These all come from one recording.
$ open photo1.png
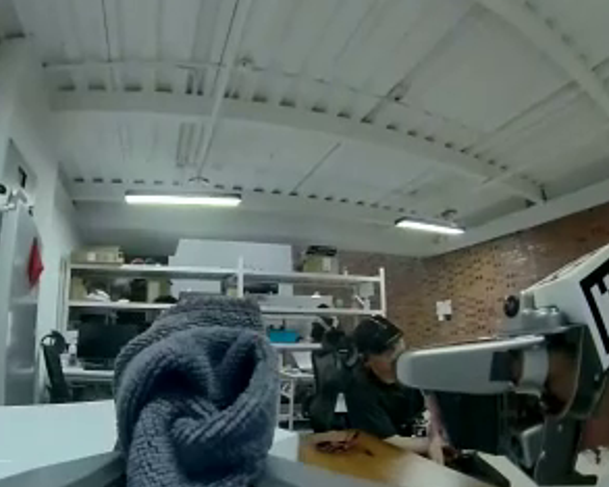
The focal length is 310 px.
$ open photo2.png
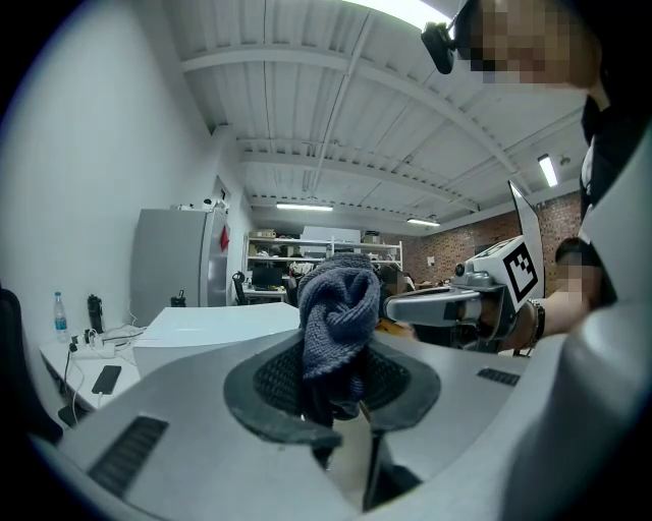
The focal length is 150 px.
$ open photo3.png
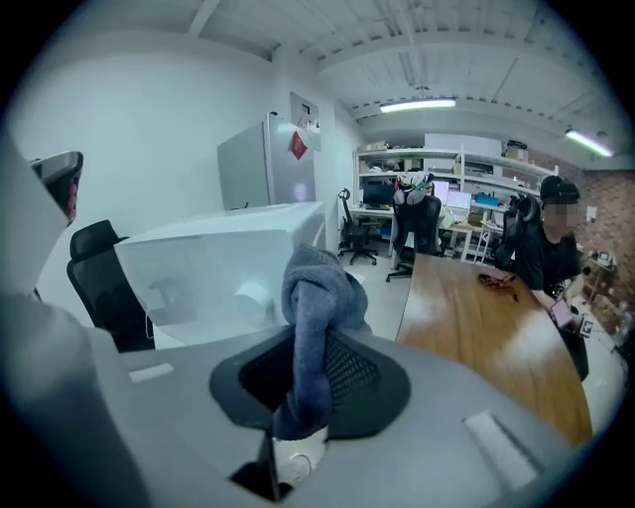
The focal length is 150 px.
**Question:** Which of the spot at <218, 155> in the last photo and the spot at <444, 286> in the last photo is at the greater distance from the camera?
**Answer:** the spot at <218, 155> in the last photo

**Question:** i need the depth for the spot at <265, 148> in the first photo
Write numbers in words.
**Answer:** three hundred thirteen centimetres

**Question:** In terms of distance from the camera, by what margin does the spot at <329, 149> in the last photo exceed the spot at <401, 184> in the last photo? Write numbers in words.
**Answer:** fifty-five centimetres

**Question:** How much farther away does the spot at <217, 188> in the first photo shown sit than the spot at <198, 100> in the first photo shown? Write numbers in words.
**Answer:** one hundred fifty-six centimetres

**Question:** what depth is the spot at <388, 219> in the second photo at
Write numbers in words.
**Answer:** four hundred twenty-one centimetres

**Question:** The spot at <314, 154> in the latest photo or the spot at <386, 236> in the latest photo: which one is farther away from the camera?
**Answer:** the spot at <386, 236> in the latest photo

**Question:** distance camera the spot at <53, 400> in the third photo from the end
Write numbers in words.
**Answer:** one hundred fifty centimetres

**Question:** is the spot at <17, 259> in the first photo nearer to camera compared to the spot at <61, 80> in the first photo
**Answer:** yes

